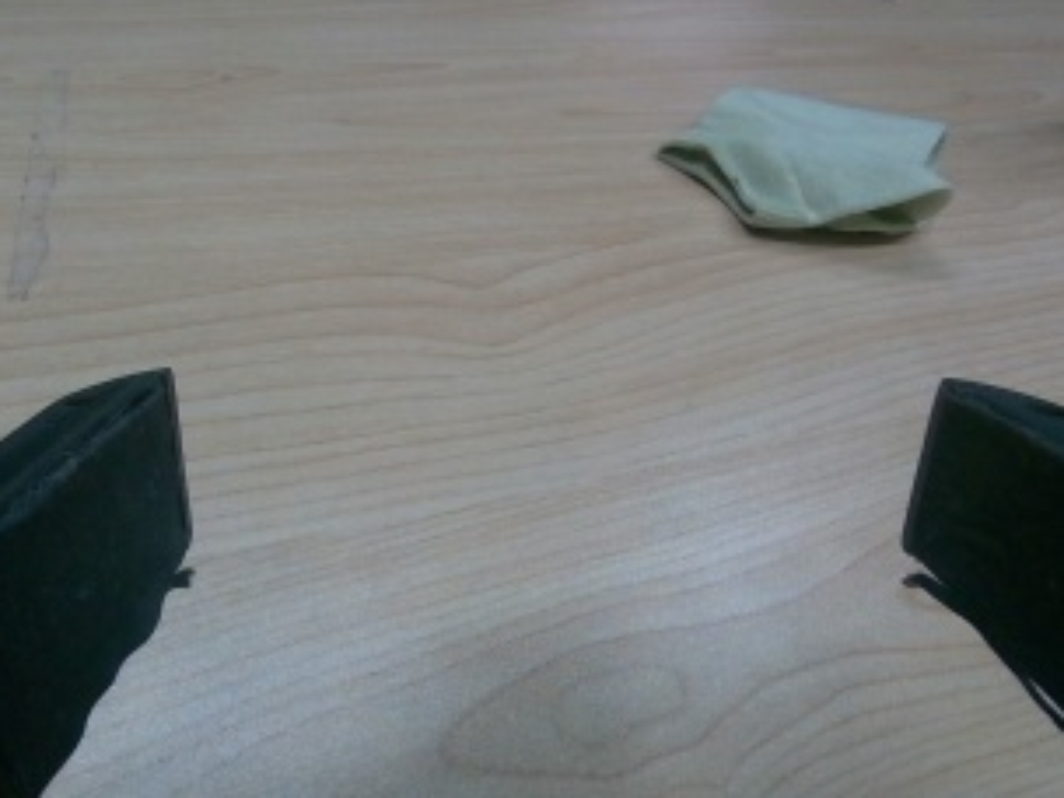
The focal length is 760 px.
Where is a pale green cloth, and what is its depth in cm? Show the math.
Location: (813, 162)
Opposite edges: (669, 140), (950, 194)
Span in pixels = √((950 − 669)² + (194 − 140)²) = 286 px
Real span ≈ 9.3 cm
Distance from the camera = focal length × real span / span in pixels = 760 × 9.3 / 286 = 24.7 cm
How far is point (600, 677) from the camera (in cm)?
13.4
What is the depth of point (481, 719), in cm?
12.7
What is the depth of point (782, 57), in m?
0.387
